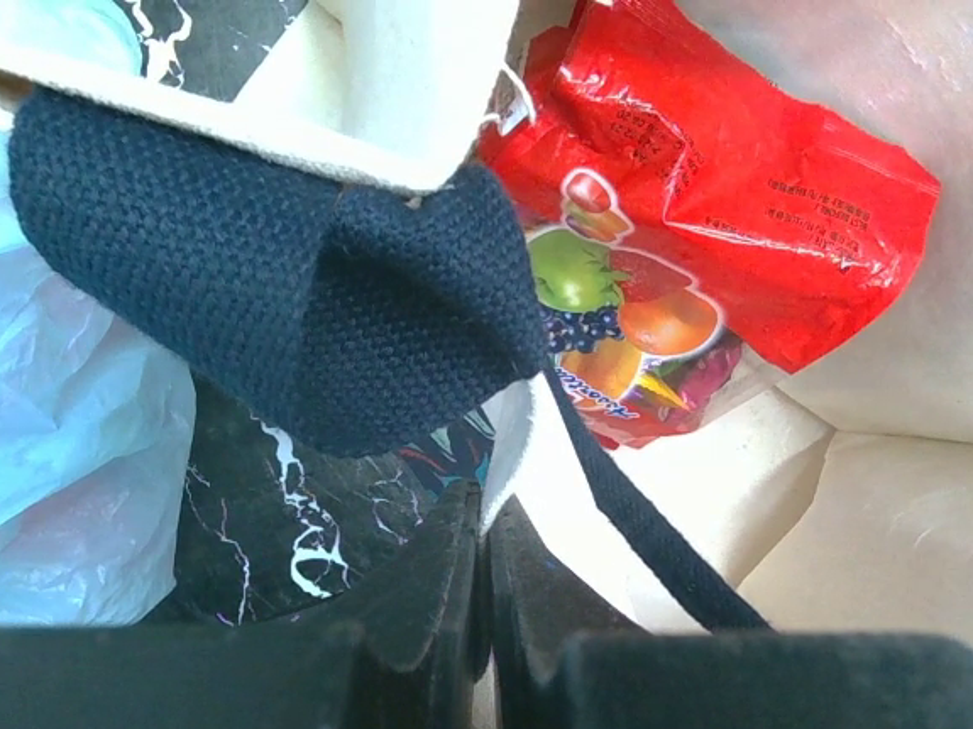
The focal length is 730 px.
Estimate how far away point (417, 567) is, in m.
0.098
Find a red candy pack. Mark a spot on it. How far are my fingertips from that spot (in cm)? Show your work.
Where the fingertips would meet: pixel (481, 500), depth ≈ 14.9 cm
Red candy pack: pixel (728, 212), depth ≈ 22.2 cm
Forward = object depth - fingertip depth = 22.2 - 14.9 = 7.3 cm
Right of the fingertips ≈ 7.4 cm
Down from the fingertips ≈ -7.9 cm
Total distance = √(forward² + right² + down²) = √(7.3² + 7.4² + (-7.9)²) = 13.1 cm
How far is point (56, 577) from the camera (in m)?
0.204
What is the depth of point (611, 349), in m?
0.270
